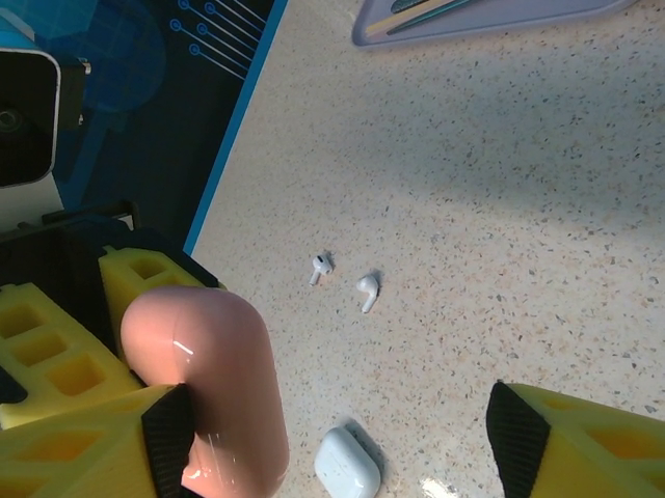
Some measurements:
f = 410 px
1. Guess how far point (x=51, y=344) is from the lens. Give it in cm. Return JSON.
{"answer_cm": 10.3}
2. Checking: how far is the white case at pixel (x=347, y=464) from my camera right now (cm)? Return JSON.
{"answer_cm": 30.1}
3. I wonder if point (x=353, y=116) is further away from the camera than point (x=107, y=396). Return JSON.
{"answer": true}
